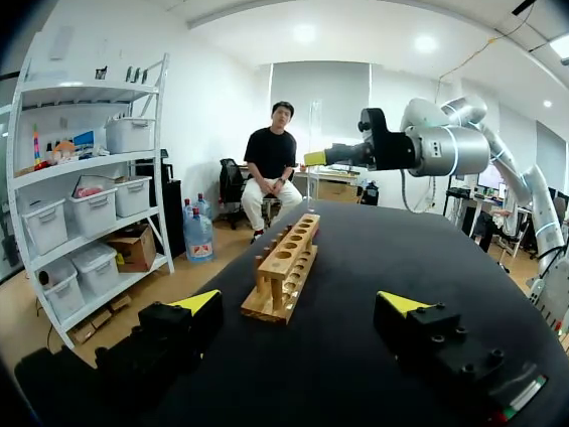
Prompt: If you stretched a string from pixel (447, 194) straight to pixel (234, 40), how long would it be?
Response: 310 cm

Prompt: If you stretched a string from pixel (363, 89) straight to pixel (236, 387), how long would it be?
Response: 305 cm

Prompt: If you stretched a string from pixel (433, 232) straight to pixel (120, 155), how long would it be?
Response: 166 cm

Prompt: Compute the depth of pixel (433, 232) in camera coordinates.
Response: 62 cm

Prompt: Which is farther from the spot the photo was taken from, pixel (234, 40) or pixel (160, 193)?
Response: Pixel (234, 40)

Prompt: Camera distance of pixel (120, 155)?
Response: 100 cm

